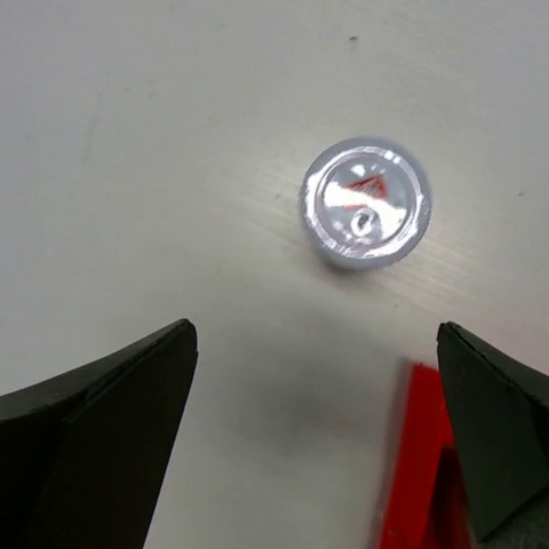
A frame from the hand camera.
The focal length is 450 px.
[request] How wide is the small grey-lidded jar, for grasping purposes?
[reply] A grasp on the small grey-lidded jar requires a jaw opening of about 5.9 centimeters.
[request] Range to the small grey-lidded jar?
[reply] Relative to the camera, the small grey-lidded jar sits at a depth of 20.4 centimeters.
